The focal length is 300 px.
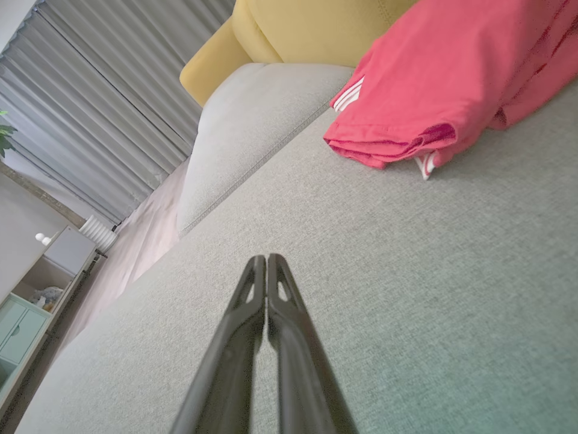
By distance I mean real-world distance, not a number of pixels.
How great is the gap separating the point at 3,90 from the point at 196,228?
4069mm

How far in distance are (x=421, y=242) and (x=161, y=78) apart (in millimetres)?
3728

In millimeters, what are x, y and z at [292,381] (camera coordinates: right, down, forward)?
(1, 34, 59)

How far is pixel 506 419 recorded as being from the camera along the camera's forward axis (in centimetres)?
11.2

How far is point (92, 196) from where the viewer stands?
3604 mm

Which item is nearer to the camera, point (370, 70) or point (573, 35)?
point (573, 35)

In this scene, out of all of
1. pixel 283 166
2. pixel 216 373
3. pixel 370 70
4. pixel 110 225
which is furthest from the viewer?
pixel 110 225

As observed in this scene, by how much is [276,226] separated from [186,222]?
448mm

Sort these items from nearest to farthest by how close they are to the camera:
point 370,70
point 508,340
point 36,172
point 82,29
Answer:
point 508,340 → point 370,70 → point 82,29 → point 36,172

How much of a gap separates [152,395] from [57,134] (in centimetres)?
408.2

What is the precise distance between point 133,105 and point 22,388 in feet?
9.452

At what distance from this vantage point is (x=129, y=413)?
0.773 feet

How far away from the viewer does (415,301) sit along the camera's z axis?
159 mm

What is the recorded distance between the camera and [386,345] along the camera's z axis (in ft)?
0.502

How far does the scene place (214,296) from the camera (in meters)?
0.267

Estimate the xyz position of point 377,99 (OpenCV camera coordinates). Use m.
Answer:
(0.070, -0.094, 0.253)

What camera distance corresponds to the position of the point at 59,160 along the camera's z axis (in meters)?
3.350

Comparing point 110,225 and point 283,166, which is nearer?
point 283,166

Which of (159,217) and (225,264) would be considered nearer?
(225,264)

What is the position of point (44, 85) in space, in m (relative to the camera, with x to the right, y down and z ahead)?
(-2.611, -1.416, 3.015)

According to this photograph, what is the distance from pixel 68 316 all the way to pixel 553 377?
3119 millimetres

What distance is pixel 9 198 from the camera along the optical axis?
2.709 meters

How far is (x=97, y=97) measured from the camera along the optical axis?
3179mm
